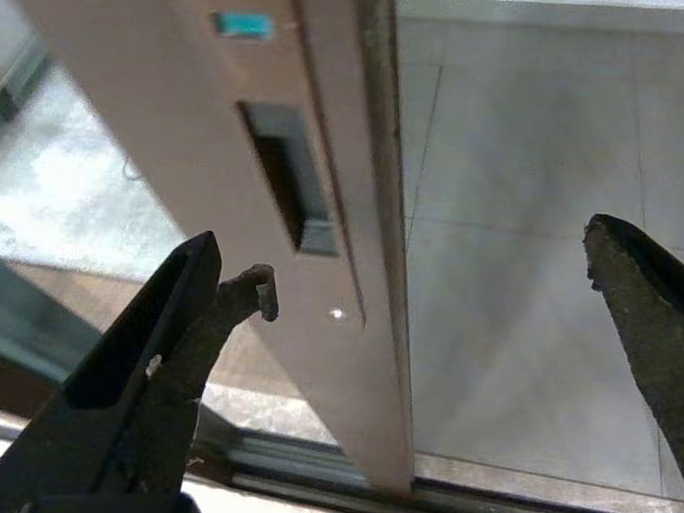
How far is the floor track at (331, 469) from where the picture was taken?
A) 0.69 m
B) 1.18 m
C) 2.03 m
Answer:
B
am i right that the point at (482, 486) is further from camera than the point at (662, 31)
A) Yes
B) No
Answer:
B
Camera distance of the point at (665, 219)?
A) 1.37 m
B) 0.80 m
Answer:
A
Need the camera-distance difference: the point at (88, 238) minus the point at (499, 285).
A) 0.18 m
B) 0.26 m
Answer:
B
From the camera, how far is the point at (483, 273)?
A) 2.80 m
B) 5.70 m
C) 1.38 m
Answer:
C
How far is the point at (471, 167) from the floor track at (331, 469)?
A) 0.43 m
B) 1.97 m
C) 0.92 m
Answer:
C
